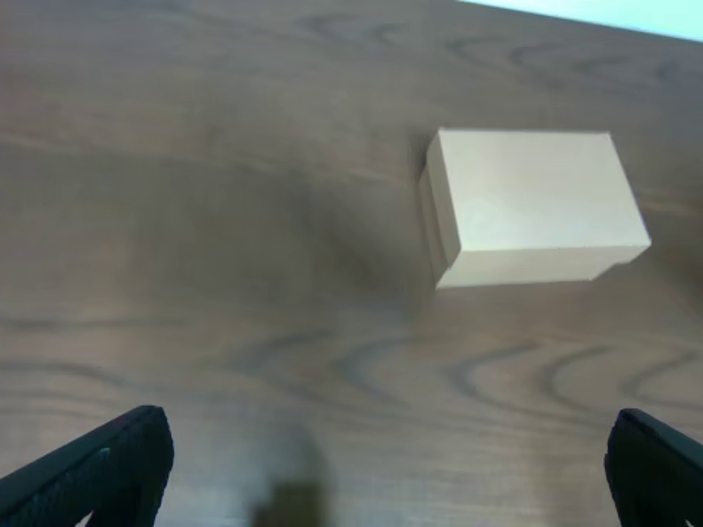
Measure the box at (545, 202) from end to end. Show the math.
Real span: about 21.6 cm
Opposite edges: (423, 209), (633, 198)
Apparent span = sqrt((633 - 423)^2 + (209 - 198)^2) = 210 px
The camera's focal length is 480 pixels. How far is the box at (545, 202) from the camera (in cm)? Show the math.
Distance = focal length * real span / apparent span = 480 * 21.6 / 210 = 49.4 cm
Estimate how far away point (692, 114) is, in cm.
69.3
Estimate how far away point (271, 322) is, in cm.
47.4
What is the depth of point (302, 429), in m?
0.439
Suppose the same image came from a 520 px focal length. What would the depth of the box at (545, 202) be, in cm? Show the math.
Distance = focal length * real span / apparent span = 520 * 21.6 / 210 = 53.5 cm
